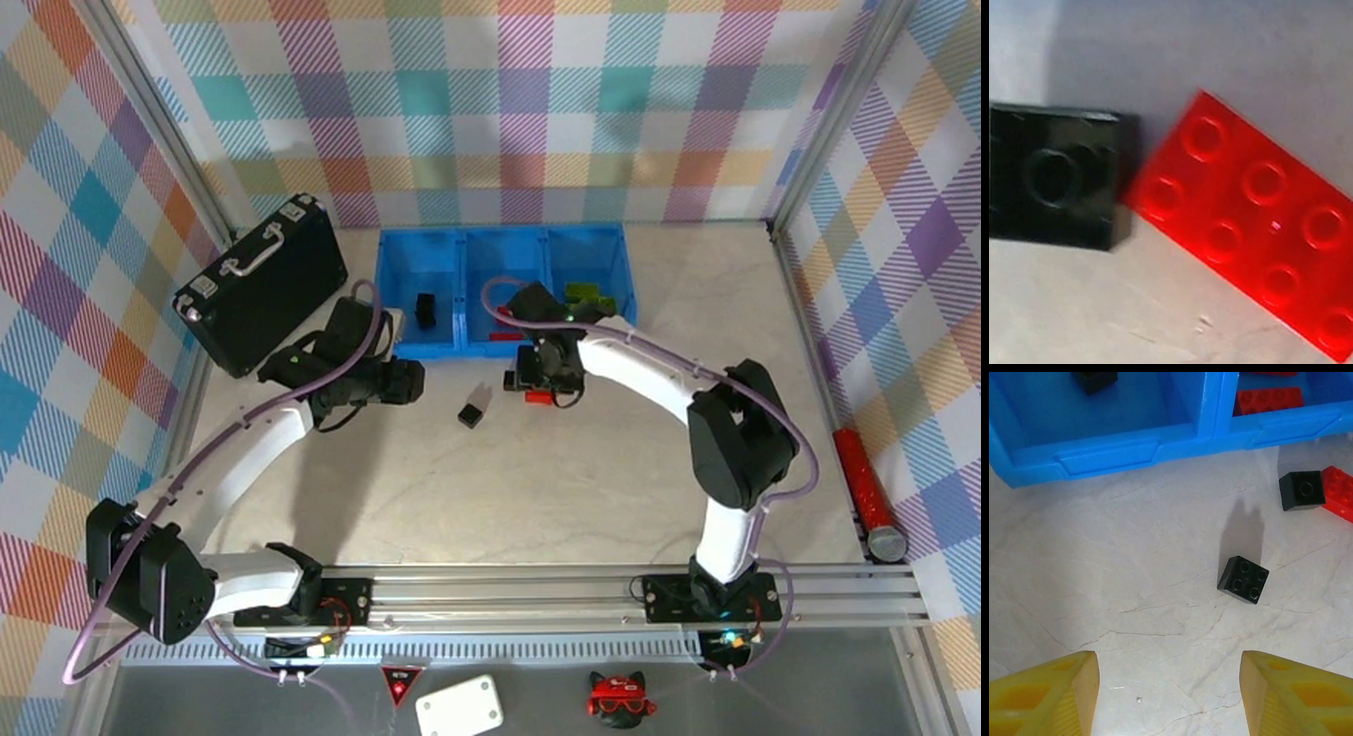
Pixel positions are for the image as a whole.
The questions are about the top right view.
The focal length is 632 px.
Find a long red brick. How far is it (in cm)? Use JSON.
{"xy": [1279, 223], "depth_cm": 13.9}
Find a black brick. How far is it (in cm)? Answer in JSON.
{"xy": [1060, 173], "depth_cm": 14.4}
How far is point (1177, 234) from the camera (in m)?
0.143
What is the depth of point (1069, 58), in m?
0.160
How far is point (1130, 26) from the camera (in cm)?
15.6
